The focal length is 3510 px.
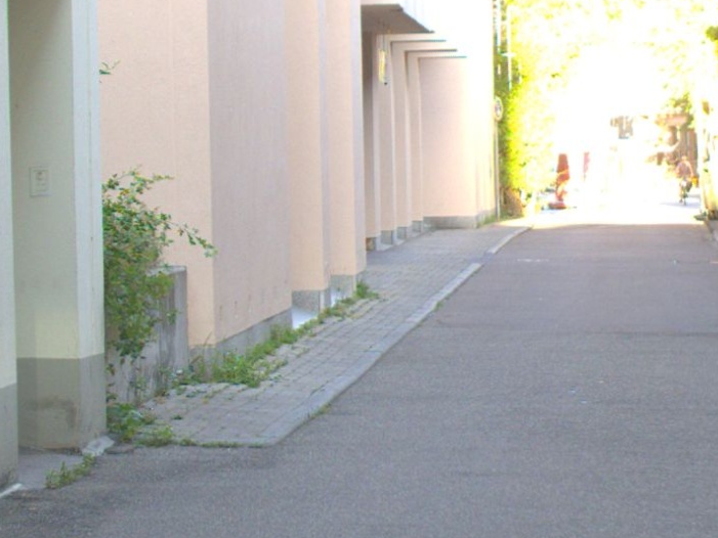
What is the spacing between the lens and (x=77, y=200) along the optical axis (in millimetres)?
18738

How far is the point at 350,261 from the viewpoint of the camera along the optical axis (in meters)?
34.2

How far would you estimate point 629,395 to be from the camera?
2394cm

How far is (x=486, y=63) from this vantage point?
7670 cm

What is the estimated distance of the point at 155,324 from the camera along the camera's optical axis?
19988mm

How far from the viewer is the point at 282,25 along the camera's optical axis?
2745cm

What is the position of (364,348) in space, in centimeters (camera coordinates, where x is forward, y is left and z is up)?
(2866, -4, -64)

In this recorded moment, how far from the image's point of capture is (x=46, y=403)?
16.6 meters

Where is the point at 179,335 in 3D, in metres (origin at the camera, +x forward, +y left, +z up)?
(19.96, 1.02, -0.38)

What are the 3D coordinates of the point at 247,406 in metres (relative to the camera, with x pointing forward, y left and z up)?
(21.81, 0.70, -0.85)

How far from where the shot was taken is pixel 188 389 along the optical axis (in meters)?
22.8

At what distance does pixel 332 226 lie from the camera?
112 feet

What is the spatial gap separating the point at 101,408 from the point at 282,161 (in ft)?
28.8
